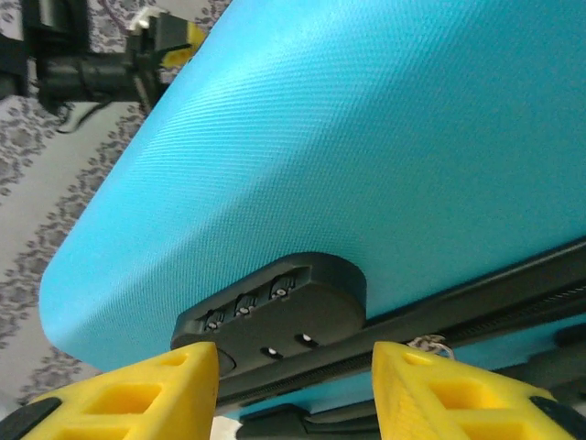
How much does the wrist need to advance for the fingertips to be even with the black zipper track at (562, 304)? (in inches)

0.5 in.

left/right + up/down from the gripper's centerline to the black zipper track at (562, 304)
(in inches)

3.0 in right and 0.3 in up.

